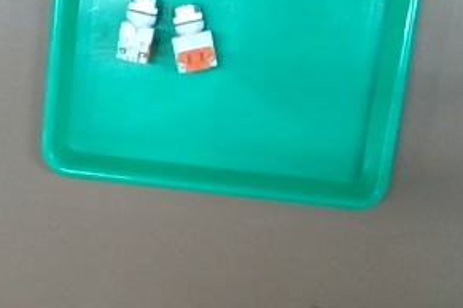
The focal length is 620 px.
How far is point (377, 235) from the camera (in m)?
0.624
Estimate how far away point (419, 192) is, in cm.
61.6
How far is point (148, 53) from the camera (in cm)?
56.9
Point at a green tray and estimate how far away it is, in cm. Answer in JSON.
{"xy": [291, 121], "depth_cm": 60.9}
